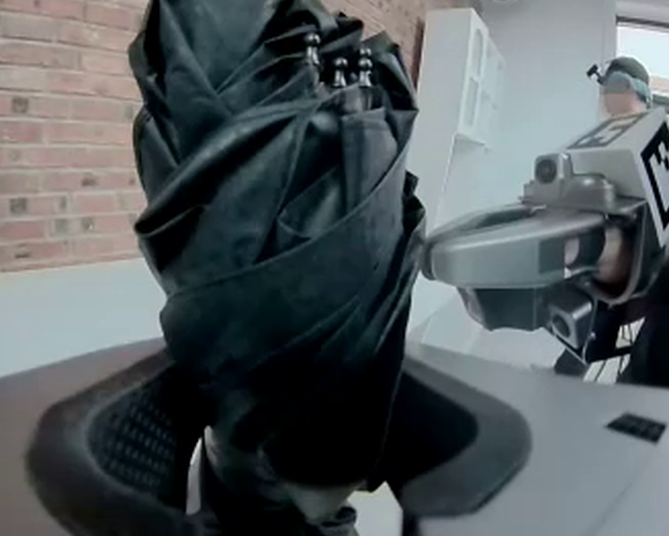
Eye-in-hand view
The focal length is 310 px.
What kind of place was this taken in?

It was taken indoors, in a room with a brick wall and white furniture.

Depth ordering question: the surface at (86, 80) in front of the surface at (545, 246) relative to the camera? Yes or no?

No

From where the camera sits, does the surface at (303, 121) lie nearer than the surface at (99, 158)? Yes or no?

Yes

Work out whether the umbrella at (281, 264) or the surface at (510, 17) is the more distant one.

The surface at (510, 17)

The surface at (293, 232) to the surface at (11, 176), how far?

Approximately 80.0 cm

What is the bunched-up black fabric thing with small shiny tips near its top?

A folded umbrella

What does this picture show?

A folded black umbrella is held in a dark gripper in a room, with a person holding a grey device with black-and-white markers on the right.

